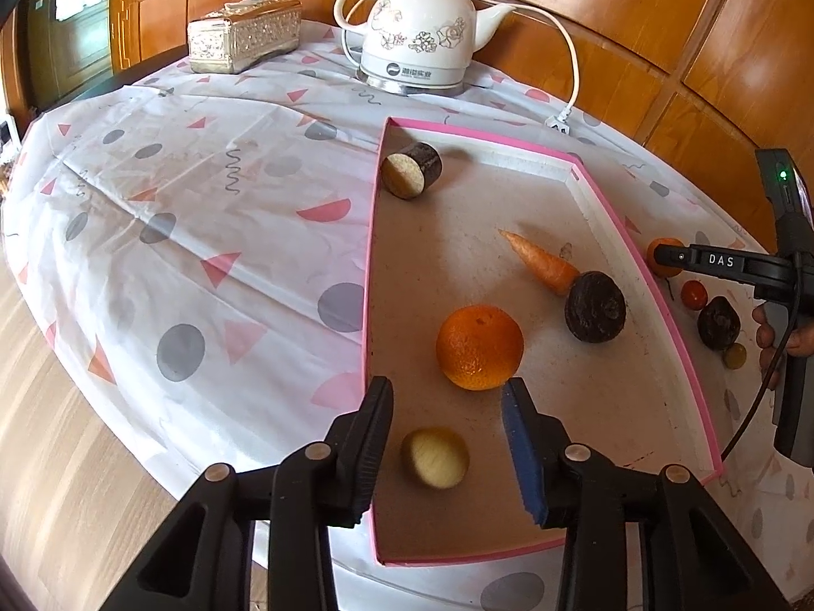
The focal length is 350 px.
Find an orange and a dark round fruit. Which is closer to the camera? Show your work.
Orange: at (480, 341), depth ≈ 14.1 cm
Dark round fruit: at (595, 302), depth ≈ 18.5 cm
Comparison: 14.1 < 18.5
Closer: orange
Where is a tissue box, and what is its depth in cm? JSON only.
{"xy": [235, 37], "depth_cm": 31.2}
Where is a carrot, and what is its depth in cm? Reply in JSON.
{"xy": [555, 272], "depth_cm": 20.3}
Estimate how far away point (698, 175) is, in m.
0.44
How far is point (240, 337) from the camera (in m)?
0.15
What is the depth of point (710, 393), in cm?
21.1
